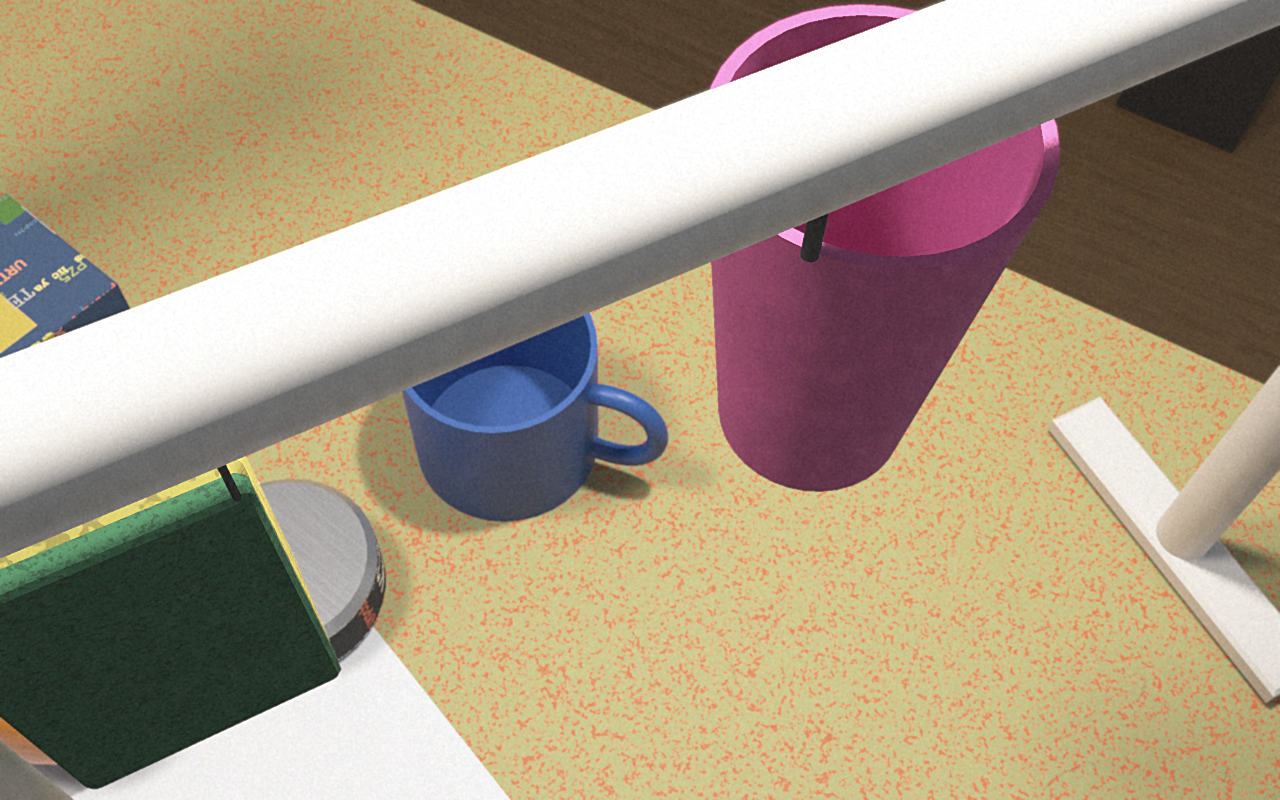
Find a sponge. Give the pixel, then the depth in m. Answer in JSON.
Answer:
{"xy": [156, 628], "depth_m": 0.237}

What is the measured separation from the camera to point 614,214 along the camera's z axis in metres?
0.195

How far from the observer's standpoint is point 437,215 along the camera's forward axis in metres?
0.191

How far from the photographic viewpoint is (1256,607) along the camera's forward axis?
2.004 ft

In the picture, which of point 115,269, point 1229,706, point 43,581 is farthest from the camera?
point 115,269

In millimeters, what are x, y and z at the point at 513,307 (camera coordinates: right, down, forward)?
(-18, -13, 193)

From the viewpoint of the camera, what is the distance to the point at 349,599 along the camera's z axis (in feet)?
1.896

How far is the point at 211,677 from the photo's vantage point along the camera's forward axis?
262mm

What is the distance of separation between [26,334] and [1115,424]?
0.499m

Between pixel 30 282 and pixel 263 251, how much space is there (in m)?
0.176

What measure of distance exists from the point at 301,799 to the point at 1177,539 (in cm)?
40.6

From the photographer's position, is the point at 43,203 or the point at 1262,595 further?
the point at 43,203

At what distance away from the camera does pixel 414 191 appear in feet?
2.446

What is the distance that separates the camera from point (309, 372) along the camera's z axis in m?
0.183

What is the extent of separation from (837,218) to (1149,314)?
161.6 centimetres

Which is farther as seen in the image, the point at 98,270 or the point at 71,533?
the point at 98,270

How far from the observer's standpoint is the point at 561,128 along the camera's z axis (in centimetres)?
77.3

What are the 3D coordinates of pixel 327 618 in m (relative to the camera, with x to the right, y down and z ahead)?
(-0.134, 0.094, 0.573)
